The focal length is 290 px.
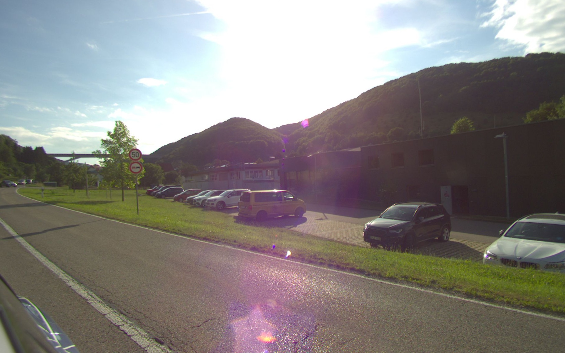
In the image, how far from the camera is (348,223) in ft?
59.7

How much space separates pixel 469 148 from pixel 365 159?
355 inches

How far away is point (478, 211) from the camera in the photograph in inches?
791

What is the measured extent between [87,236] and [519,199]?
22.5 meters

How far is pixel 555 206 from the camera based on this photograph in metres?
16.7

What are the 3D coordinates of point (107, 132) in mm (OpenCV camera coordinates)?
(-17104, -4151, 29375)

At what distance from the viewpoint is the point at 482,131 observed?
1961 cm

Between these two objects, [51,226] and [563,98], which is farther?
[563,98]

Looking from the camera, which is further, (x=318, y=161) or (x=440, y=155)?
(x=318, y=161)

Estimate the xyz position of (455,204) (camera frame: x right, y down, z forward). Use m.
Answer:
(13.05, 2.09, 21.61)

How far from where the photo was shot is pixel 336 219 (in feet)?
65.5

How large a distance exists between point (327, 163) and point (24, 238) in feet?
90.3

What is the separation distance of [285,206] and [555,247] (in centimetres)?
1409

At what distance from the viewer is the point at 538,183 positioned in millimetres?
17311

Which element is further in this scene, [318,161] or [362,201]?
[318,161]

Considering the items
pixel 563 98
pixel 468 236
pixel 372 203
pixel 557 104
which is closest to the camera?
pixel 468 236

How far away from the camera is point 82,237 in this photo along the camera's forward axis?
801 cm

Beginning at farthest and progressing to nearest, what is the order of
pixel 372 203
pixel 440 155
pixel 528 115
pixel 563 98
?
1. pixel 528 115
2. pixel 563 98
3. pixel 372 203
4. pixel 440 155

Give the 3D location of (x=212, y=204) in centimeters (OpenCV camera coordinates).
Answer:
(-576, 249, 2591)

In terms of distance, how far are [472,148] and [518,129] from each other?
109 inches

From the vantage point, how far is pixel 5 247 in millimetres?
6897

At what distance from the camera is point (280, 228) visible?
16034 mm

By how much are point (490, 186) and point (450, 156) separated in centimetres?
331
